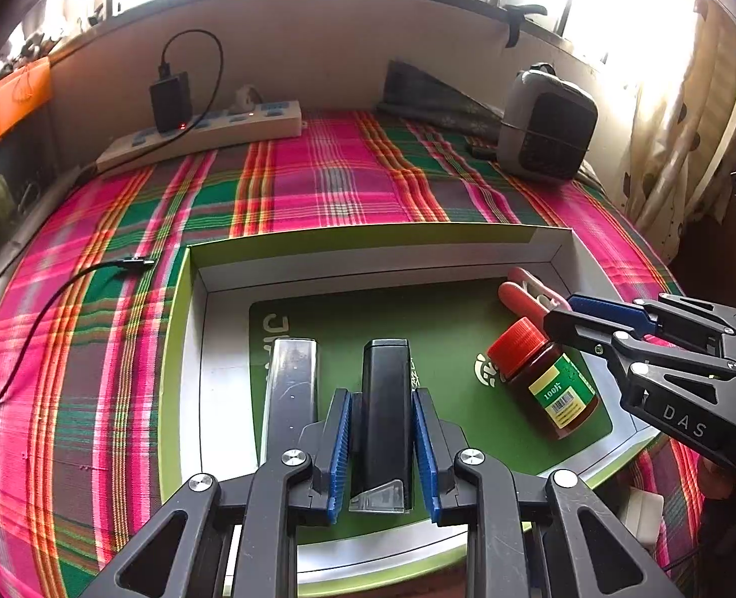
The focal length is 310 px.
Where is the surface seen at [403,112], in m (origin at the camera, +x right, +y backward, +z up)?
(0.048, -0.381, 0.265)

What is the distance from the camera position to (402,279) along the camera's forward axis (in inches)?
6.86

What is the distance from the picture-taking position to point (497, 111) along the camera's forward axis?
36.3cm

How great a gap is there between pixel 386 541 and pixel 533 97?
367 millimetres

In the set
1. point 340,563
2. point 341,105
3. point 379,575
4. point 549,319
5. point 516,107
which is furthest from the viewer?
point 341,105

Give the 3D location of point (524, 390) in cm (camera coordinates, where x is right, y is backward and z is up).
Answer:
(8.0, -14.0, -4.6)

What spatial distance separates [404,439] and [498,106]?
510 mm

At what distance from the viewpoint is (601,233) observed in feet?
0.89

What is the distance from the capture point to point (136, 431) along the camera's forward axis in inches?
4.16

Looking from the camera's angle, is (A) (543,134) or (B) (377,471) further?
(A) (543,134)

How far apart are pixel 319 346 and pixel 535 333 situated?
3.99 inches

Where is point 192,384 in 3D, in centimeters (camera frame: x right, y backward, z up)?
(-7.7, -11.6, -3.6)

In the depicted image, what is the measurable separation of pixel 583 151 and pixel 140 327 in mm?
442

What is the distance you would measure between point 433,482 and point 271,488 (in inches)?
1.61

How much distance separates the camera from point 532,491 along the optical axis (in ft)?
0.20

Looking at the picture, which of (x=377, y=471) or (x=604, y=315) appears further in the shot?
(x=604, y=315)

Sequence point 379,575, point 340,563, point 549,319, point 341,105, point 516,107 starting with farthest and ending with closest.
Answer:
1. point 341,105
2. point 516,107
3. point 549,319
4. point 340,563
5. point 379,575

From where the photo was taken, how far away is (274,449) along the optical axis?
0.10 meters

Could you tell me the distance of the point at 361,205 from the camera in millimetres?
224

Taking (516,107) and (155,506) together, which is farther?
(516,107)

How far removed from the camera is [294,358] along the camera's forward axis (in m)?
0.13

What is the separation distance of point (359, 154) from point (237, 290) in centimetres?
19.9

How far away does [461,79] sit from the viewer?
363 millimetres
